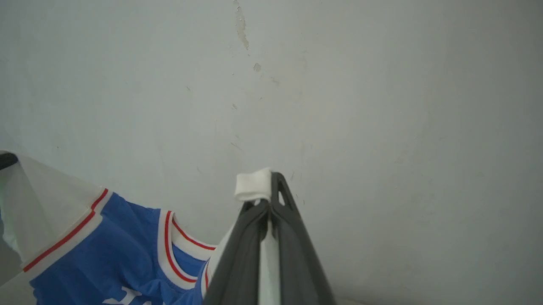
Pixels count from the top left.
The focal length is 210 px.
Checking pixel (141, 126) against pixel (368, 182), the one with less depth is pixel (368, 182).
Of pixel (133, 125) and pixel (186, 67), the camera is farther from pixel (133, 125).
Measured in 3D, the distance from pixel (368, 182) to pixel (267, 143) is 234 millimetres.
Pixel (79, 44) sits 529 millimetres from the camera.
From where the picture was taken, pixel (229, 76) is about 446 millimetres away.
In this image, the depth of pixel (267, 143) is roughly 478 millimetres.
